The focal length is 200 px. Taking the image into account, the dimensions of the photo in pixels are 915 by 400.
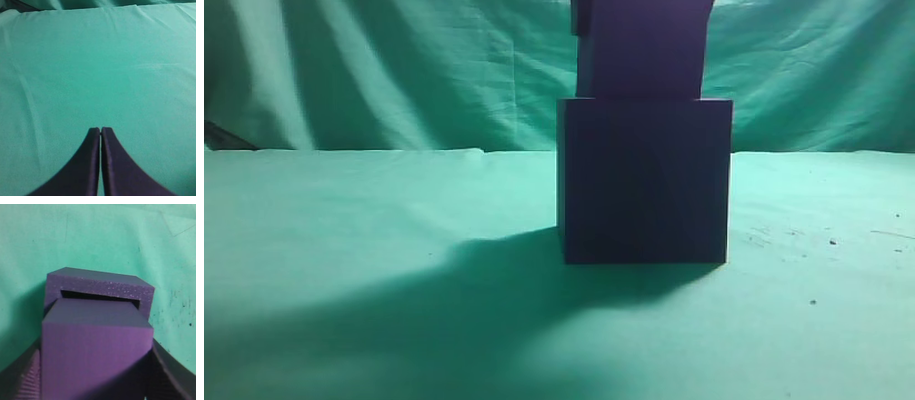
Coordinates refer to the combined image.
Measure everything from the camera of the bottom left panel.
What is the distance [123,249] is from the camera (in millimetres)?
216

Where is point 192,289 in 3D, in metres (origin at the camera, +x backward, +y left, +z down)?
(-0.225, -0.105, -0.013)

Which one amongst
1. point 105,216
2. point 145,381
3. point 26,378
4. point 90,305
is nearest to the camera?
point 26,378

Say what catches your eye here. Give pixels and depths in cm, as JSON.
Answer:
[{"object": "cube block", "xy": [96, 353], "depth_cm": 9.7}, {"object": "cube groove", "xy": [102, 283], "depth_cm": 14.5}]

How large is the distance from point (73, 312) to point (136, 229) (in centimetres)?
14.1

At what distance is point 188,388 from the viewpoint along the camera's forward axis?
0.071 metres

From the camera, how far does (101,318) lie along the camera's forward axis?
10.5 centimetres

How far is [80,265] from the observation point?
0.221 meters

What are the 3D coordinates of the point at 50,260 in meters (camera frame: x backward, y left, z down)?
(-0.221, 0.053, -0.046)

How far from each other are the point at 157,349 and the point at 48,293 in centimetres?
8.3

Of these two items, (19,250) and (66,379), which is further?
(19,250)

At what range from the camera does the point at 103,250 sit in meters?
0.217

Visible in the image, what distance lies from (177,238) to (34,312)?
0.585ft

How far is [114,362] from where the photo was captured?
99 millimetres

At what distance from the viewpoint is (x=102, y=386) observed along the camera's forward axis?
10.0 cm

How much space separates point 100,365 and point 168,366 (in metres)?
0.031

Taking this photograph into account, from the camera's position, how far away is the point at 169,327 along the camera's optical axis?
23.6cm
